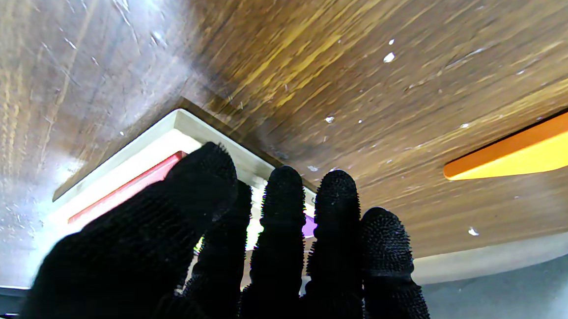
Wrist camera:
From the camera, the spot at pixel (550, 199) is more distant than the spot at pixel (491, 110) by 8.2 cm.
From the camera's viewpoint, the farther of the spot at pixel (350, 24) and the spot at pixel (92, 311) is the spot at pixel (350, 24).
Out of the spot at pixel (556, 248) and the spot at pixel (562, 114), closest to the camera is the spot at pixel (562, 114).
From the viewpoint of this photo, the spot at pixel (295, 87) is 10.1 cm away.
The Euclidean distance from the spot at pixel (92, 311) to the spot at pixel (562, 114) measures 17.1 cm.
